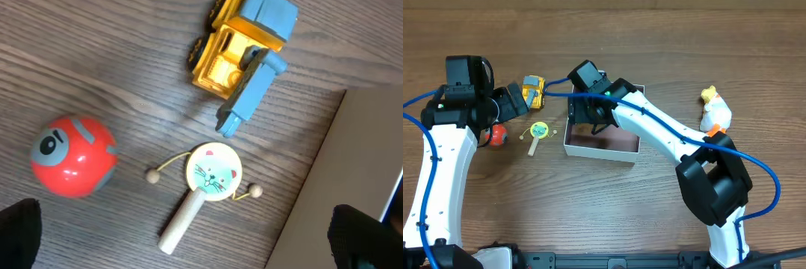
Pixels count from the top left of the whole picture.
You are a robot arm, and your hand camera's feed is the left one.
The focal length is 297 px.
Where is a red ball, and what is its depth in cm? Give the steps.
Pixel: (74, 154)
Endpoints: (31, 156), (117, 156)
Apparent span = 117 - 31 = 86 px
Physical span ~ 5.7 cm
Depth = focal length * physical span / apparent span = 297 * 5.7 / 86 = 19.7 cm
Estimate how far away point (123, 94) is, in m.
0.257
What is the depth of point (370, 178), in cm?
22.2
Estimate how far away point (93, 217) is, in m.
0.252
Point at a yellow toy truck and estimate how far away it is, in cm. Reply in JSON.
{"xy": [245, 45], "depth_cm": 21.7}
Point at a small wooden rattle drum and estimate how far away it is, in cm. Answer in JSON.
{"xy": [209, 173], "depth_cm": 26.1}
